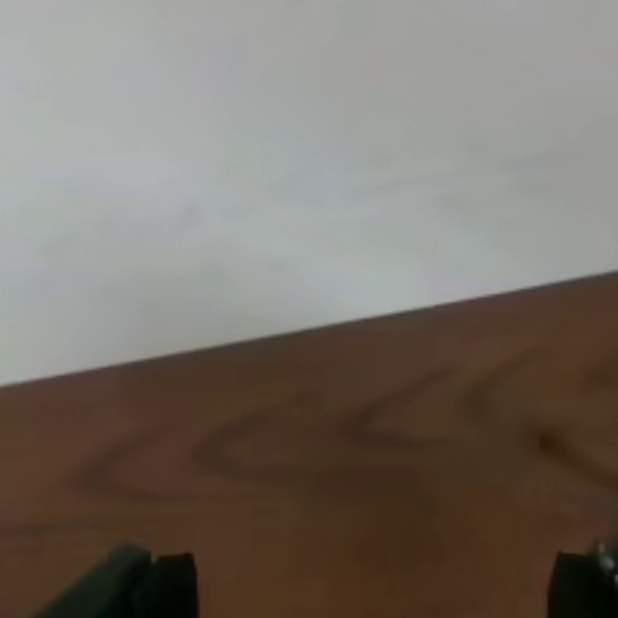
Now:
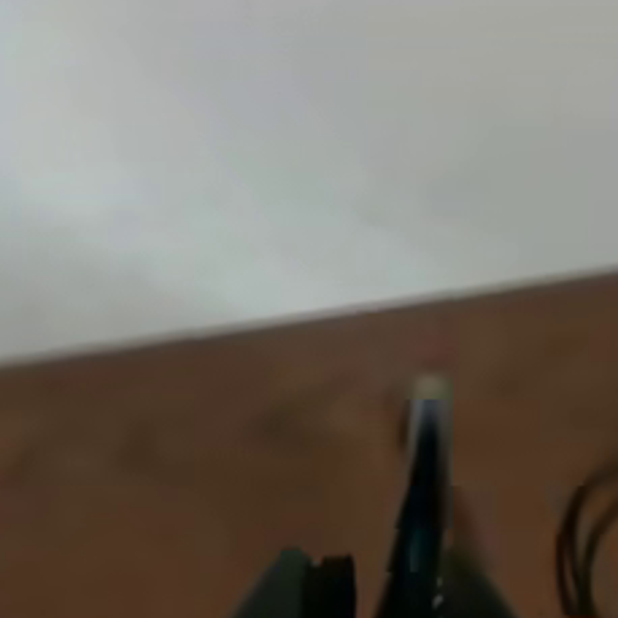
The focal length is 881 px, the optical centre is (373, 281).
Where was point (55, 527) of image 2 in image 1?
[131, 530]
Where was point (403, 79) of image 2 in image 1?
[462, 53]
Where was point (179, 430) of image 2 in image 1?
[255, 431]
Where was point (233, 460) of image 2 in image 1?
[309, 460]
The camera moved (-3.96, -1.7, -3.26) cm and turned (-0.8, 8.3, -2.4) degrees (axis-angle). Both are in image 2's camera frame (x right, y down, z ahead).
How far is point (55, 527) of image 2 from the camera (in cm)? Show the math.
Match in image 1: (131, 530)
Lens distortion: small
Corrected for the turn = (131, 530) rotated by (0.8, -8.3, 2.4) degrees = (-22, 516)
Parallax in x = -22 − 55 = -77 px
Pixels from centre = -22 − 373 = -395 px
Depth = (focal length × move right − pixels from centre × move ahead) / parallax = (881 × (-3.96) − (-395) × (-3.26)) / (-77) = (-3488.76 − 1287.7) / (-77) = -4776.46 / (-77) = 62.0 cm
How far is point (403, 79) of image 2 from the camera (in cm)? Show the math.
Match in image 1: (462, 53)
Lens distortion: small
Corrected for the turn = (462, 53) rotated by (0.8, -8.3, 2.4) degrees = (344, 42)
Parallax in x = 344 − 403 = -59 px
Pixels from centre = 344 − 373 = -29 px
Depth = (focal length × move right − pixels from centre × move ahead) / parallax = (881 × (-3.96) − (-29) × (-3.26)) / (-59) = (-3488.76 − 94.54) / (-59) = -3583.3 / (-59) = 60.7 cm
